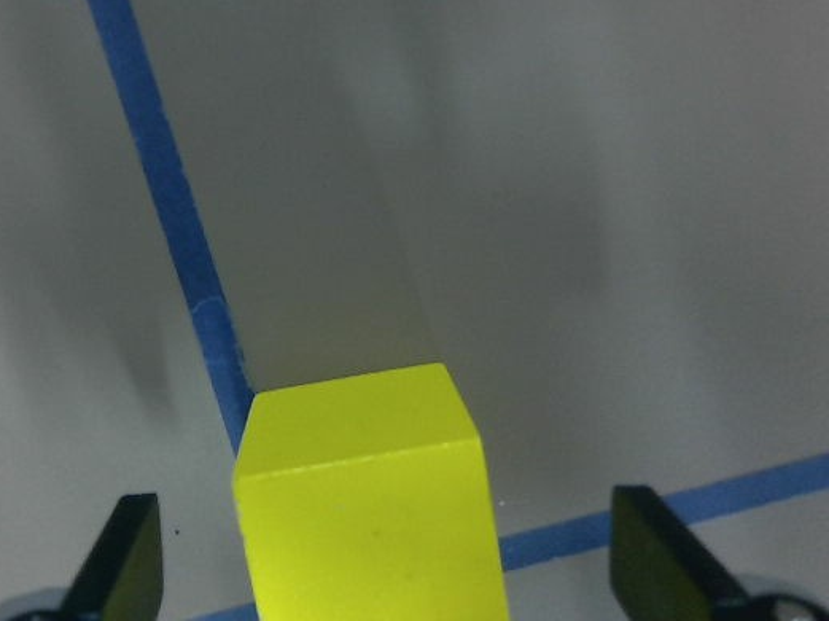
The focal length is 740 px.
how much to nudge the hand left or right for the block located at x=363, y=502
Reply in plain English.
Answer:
Something like 0.2 in left.
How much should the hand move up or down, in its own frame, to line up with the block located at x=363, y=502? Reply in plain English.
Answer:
I'd say 0.3 in up.
